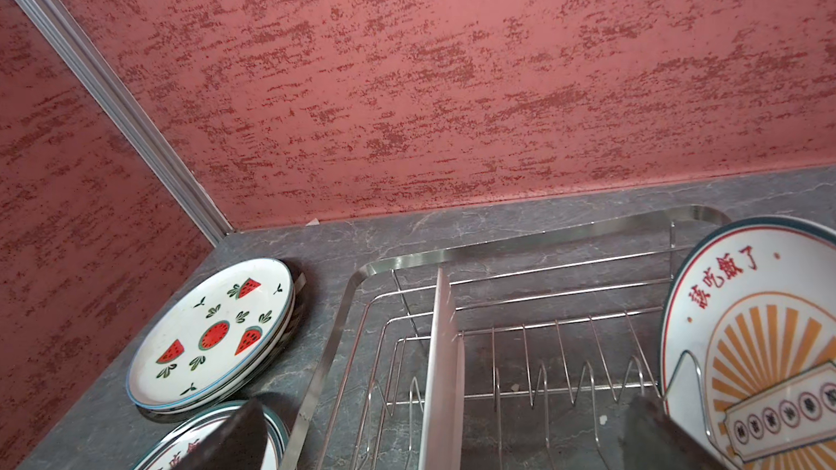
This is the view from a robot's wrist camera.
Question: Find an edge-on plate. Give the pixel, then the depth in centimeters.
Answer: (442, 348), 18.6 cm

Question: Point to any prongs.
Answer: (546, 387)

